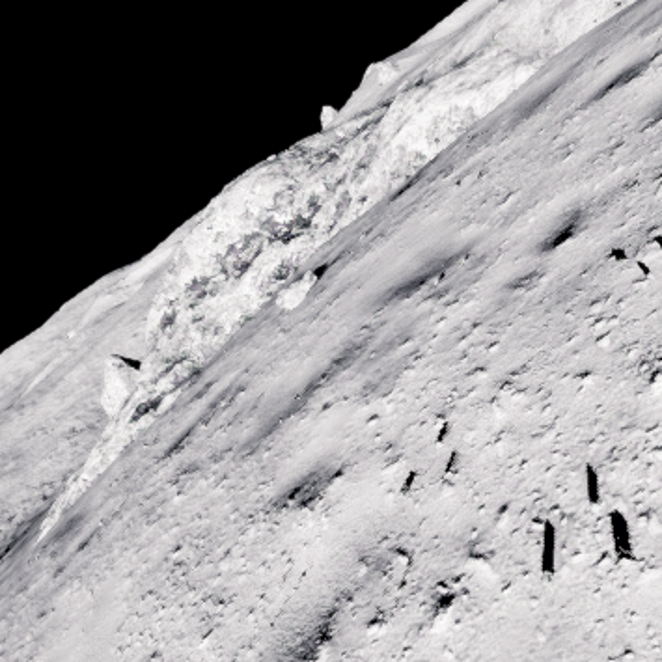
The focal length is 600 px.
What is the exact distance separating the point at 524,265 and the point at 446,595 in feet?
7.05

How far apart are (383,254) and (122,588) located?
12.2 feet

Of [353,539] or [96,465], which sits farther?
[96,465]

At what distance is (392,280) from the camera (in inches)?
211

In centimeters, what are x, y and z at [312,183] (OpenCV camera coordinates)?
(-29, -266, 1057)

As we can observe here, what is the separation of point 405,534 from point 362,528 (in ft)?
1.10

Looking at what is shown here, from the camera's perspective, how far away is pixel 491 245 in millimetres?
4397

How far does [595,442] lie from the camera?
248cm

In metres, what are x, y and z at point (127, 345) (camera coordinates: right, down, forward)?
(-21.84, 1.35, 67.61)

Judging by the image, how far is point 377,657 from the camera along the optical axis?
267 cm

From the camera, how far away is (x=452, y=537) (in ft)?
9.05

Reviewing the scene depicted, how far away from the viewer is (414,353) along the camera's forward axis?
13.5 ft

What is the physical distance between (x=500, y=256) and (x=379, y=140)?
569 cm

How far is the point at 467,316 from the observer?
3.94m

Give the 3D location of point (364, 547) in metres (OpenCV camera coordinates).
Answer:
(0.19, 1.11, 3.16)

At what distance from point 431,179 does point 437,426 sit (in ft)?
13.7

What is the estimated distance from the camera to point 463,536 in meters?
2.72

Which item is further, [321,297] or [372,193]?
[372,193]

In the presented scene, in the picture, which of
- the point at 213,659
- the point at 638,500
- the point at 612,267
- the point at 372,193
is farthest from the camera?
the point at 372,193

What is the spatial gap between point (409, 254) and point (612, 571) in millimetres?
3750

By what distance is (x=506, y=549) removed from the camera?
2503 mm

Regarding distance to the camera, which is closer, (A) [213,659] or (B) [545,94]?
(A) [213,659]

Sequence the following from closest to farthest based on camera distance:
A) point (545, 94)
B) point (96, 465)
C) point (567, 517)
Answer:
point (567, 517) < point (545, 94) < point (96, 465)
